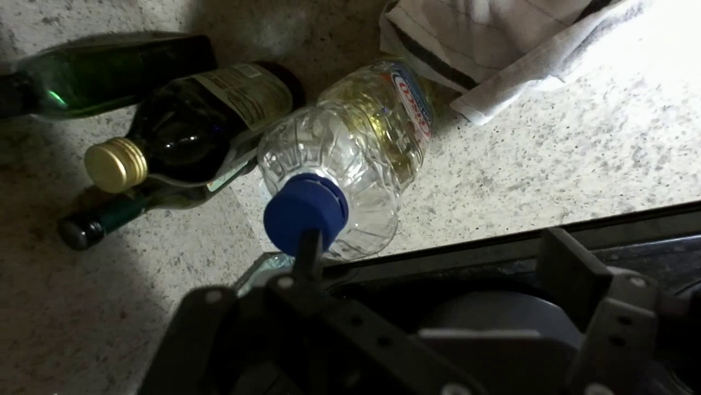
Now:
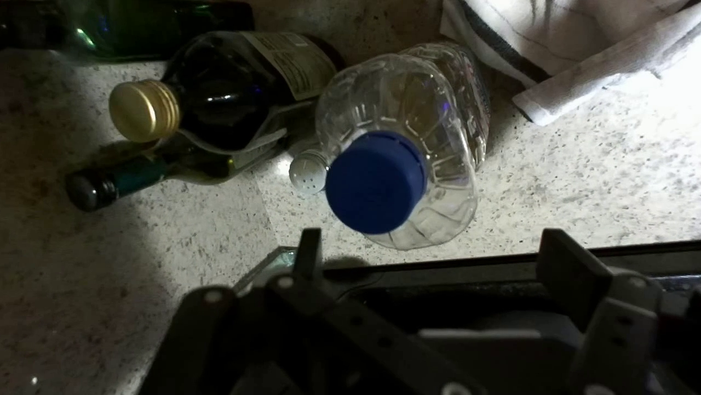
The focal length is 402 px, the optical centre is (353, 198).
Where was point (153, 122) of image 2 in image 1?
[124, 175]
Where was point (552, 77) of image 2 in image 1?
[479, 84]
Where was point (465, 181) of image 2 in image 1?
[384, 203]
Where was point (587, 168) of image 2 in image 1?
[525, 158]
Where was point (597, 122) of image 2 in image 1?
[528, 117]
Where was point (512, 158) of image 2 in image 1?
[460, 155]
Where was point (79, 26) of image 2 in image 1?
[50, 90]
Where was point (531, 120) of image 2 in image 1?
[471, 121]
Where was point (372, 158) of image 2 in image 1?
[295, 202]
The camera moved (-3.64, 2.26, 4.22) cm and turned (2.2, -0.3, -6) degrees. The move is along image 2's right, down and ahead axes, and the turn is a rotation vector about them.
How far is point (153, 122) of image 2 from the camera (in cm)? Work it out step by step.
In image 1: (124, 175)
Lens distortion: small
With the camera's turn undone = (124, 175) rotated by (-2.2, 0.3, 6) degrees = (130, 167)
Disparity in y = 167 - 122 = 45 px
Pixels from centre = 167 - 198 = -31 px
Depth = (focal length * move down - pixels from centre * move ahead) / disparity = (402 * 2.26 - (-31) * 4.22) / 45 = (908.52 - (-130.82)) / 45 = 1039.34 / 45 = 23.1 cm
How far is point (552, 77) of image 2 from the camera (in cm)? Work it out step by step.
In image 1: (479, 84)
Lens distortion: small
With the camera's turn undone = (479, 84) rotated by (-2.2, 0.3, 6) degrees = (490, 114)
Disparity in x = 490 - 552 = -62 px
Pixels from centre = 490 - 353 = 137 px
Depth = (focal length * move right - pixels from centre * move ahead) / disparity = (402 * (-3.64) - 137 * 4.22) / (-62) = (-1463.28 - 578.14) / (-62) = -2041.42 / (-62) = 32.9 cm
